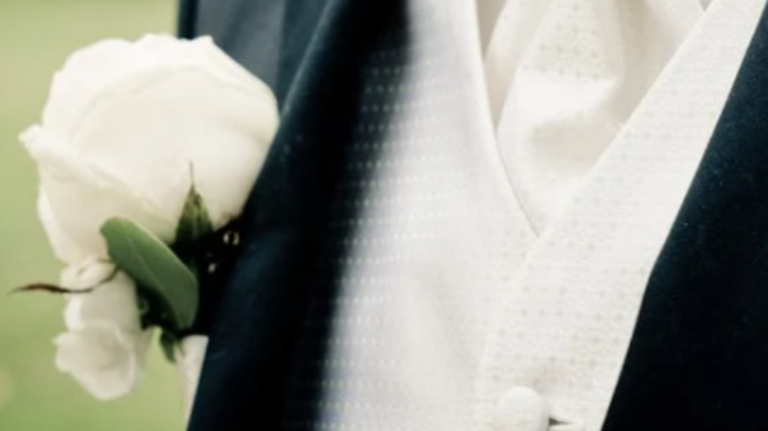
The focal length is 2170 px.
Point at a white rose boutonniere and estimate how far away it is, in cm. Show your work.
Position in the image: (144, 196)
Edge pixels: (107, 397), (172, 39)
Size in pixels = √((172 − 107)² + (397 − 39)²) = 364 px
True size ≈ 11.0 cm
Depth = focal length × true size / size in pixels = 2170 × 11.0 / 364 = 65.6 cm
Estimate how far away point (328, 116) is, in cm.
66.9
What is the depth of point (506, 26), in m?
0.653
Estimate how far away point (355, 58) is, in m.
0.679
